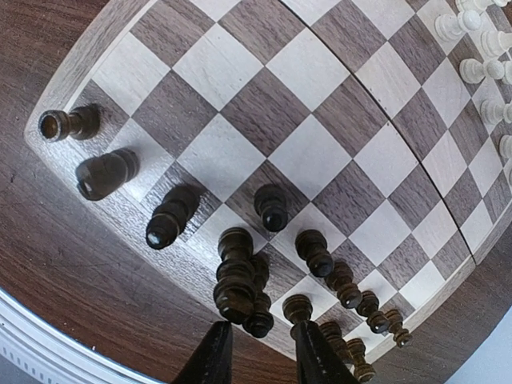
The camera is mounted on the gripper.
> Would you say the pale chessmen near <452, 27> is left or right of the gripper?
right
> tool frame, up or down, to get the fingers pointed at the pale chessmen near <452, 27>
up
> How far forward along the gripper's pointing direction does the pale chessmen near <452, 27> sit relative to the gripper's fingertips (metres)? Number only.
0.067
